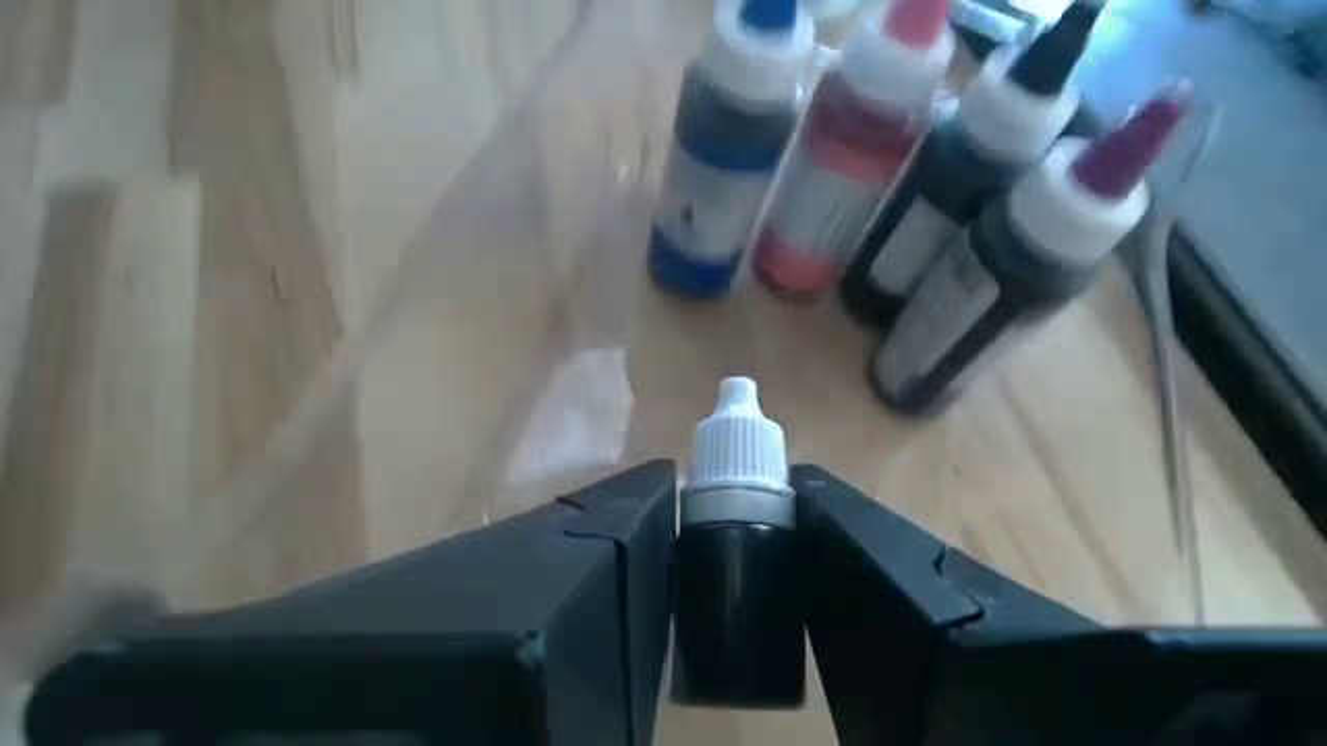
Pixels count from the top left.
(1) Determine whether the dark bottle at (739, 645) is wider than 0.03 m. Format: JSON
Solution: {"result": false}
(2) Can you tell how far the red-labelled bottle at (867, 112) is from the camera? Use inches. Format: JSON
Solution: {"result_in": 7.2}
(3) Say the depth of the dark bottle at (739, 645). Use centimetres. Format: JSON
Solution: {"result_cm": 8.5}
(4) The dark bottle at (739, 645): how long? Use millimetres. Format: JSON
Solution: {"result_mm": 48}
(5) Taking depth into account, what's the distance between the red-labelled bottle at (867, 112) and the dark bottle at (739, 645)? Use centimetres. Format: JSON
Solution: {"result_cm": 15.2}
